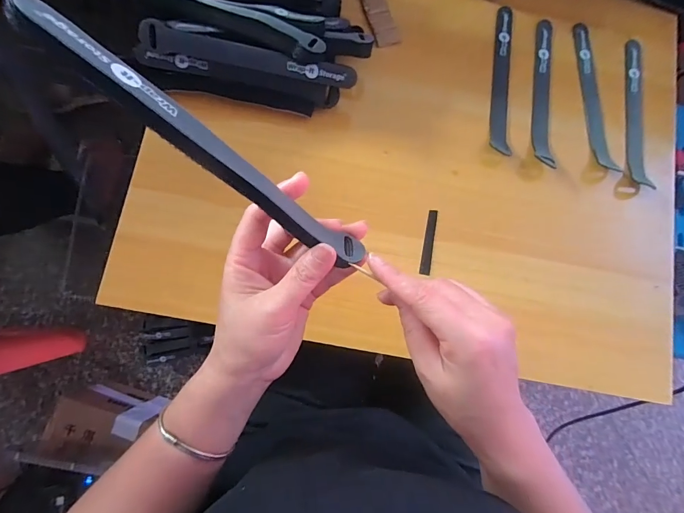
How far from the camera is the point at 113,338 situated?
0.80m

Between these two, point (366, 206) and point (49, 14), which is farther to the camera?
point (366, 206)

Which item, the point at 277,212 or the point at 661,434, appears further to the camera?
the point at 661,434

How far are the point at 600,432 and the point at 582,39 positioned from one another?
2.957 feet

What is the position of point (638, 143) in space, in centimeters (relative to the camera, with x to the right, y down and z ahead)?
(35.9, -13.6, 43.9)

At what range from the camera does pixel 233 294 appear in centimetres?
23.1

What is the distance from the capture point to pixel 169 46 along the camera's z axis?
35.1cm

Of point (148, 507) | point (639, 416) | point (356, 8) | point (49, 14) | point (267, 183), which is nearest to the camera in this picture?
point (49, 14)

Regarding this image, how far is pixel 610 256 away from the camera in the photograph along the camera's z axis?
1.360 ft

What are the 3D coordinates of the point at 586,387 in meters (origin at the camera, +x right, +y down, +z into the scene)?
(0.259, 0.138, 0.384)

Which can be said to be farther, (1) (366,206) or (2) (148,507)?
(1) (366,206)

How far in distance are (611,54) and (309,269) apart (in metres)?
0.52

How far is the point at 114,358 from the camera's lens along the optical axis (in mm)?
801

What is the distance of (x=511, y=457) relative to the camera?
0.23 meters

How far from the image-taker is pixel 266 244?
10.10 inches

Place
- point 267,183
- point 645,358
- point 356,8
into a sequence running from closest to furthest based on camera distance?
1. point 267,183
2. point 645,358
3. point 356,8

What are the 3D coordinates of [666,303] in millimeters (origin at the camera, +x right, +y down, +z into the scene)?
(356, 51, 398)

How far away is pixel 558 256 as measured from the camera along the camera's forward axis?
422 millimetres

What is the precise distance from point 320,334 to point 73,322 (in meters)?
0.73

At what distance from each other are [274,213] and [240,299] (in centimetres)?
6.1

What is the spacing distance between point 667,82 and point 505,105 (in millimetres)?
230

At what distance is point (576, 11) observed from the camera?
47.8 centimetres

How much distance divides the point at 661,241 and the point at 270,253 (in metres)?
0.44
